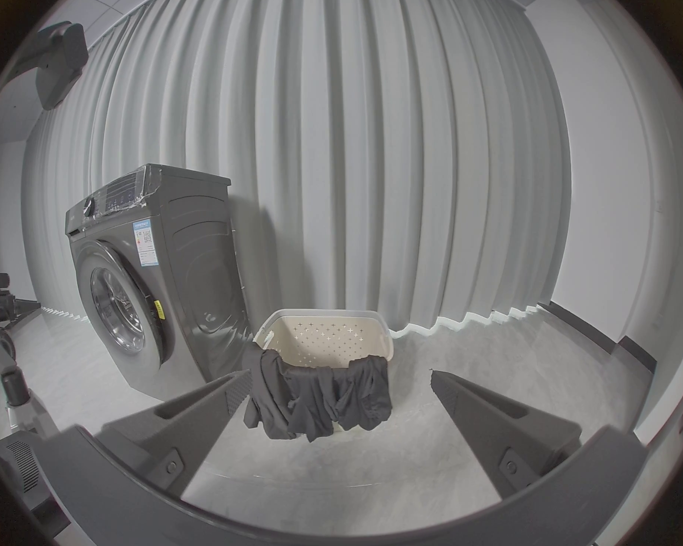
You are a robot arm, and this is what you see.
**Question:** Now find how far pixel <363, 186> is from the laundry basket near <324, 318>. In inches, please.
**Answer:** About 23.3 inches

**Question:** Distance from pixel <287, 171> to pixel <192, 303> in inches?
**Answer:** About 26.4 inches

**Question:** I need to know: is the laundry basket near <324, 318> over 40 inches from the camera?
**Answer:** No

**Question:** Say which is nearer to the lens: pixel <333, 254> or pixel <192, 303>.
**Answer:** Pixel <192, 303>

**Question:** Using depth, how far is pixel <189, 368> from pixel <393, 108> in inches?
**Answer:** About 52.1 inches

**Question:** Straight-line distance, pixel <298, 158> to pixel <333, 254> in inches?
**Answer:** About 19.3 inches

